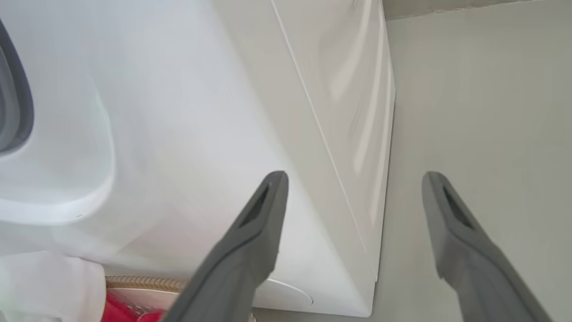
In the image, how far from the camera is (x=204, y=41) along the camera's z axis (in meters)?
0.153

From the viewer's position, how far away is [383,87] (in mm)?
532

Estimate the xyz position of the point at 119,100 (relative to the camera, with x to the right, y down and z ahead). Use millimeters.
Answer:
(-88, -33, 197)

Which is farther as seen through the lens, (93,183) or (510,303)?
(93,183)

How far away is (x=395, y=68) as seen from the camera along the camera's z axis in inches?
29.54

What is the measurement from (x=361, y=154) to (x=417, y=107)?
340 millimetres

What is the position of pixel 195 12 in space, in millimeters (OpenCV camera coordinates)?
(-36, -60, 143)

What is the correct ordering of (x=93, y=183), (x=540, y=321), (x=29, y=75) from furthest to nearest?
(x=93, y=183)
(x=29, y=75)
(x=540, y=321)

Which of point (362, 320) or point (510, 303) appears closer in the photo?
point (510, 303)

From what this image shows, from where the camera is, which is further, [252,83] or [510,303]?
[252,83]

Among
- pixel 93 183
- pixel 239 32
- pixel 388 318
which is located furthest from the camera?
pixel 388 318

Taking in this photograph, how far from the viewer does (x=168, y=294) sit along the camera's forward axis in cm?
38.3

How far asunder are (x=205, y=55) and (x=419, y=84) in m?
0.624

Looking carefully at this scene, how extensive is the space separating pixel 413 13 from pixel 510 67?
0.358 metres

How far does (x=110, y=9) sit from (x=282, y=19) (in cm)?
8.3

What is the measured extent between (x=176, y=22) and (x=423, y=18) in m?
0.894

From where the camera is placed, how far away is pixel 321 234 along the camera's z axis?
0.849ft

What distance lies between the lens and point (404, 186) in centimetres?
52.1

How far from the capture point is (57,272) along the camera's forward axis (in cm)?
38.8

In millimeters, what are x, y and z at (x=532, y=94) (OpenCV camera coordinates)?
(452, -123, 556)

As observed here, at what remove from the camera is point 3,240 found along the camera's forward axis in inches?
18.22

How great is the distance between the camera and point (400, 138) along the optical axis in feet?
1.949

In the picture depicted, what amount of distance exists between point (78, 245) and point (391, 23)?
0.856m
